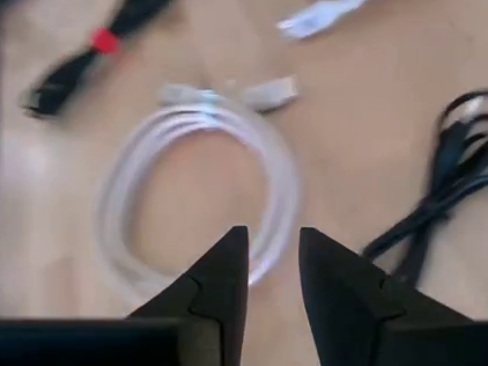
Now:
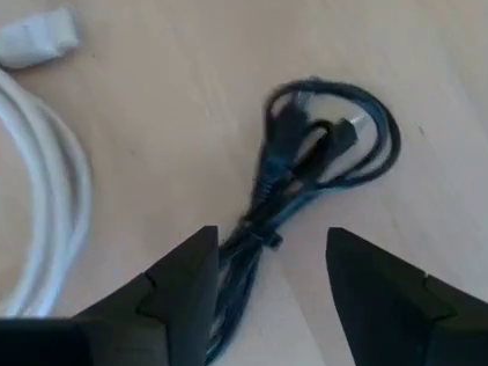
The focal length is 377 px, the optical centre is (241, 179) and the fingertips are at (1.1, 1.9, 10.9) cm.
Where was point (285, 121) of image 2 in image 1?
[454, 131]
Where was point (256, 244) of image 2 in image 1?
[429, 220]
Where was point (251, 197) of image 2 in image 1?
[424, 187]
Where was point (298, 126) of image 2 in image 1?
[463, 135]
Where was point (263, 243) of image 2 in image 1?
[436, 219]
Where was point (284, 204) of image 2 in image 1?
[453, 191]
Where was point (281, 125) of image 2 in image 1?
[450, 135]
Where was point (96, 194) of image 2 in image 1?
[306, 189]
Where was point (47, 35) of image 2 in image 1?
[278, 91]
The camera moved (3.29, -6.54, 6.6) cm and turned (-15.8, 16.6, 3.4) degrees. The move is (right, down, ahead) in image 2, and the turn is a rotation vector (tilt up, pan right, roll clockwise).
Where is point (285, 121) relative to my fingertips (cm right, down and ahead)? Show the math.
Match in image 1: (454, 131)
Lens distortion: small
With the camera's turn undone = (454, 131) rotated by (15.8, -16.6, -3.4) degrees = (331, 21)
Disparity in y = 21 - 121 = -100 px
Pixels from centre = 21 - 179 = -158 px
Depth = (focal length * move down - pixels from centre * move ahead) / disparity = (377 * (-6.54) - (-158) * 6.6) / (-100) = (-2465.58 - (-1042.8)) / (-100) = -1422.78 / (-100) = 14.2 cm
Right of the camera = (x - centre x) * depth / focal length = (285 - 241) * 14.2 / 377 = 1.7 cm
Down from the camera = (y - centre y) * depth / focal length = (121 - 179) * 14.2 / 377 = -2.2 cm
Offset = (right, down, depth) - fingertips = (1.7, -2.2, 14.2) - (1.1, 1.9, 10.9) = (0.6, -4.1, 3.3) cm
Would the fingertips close on that exact spot? no
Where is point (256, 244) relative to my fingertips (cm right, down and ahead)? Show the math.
Match in image 1: (429, 220)
Lens distortion: small
With the camera's turn undone = (429, 220) rotated by (15.8, -16.6, -3.4) degrees = (307, 108)
Disparity in y = 108 - 244 = -136 px
Pixels from centre = 108 - 179 = -71 px
Depth = (focal length * move down - pixels from centre * move ahead) / disparity = (377 * (-6.54) - (-71) * 6.6) / (-136) = (-2465.58 - (-468.6)) / (-136) = -1996.98 / (-136) = 14.7 cm
Right of the camera = (x - centre x) * depth / focal length = (256 - 241) * 14.7 / 377 = 0.6 cm
Down from the camera = (y - centre y) * depth / focal length = (244 - 179) * 14.7 / 377 = 2.5 cm
Offset = (right, down, depth) - fingertips = (0.6, 2.5, 14.7) - (1.1, 1.9, 10.9) = (-0.5, 0.6, 3.8) cm
Would the fingertips close on that exact spot? no
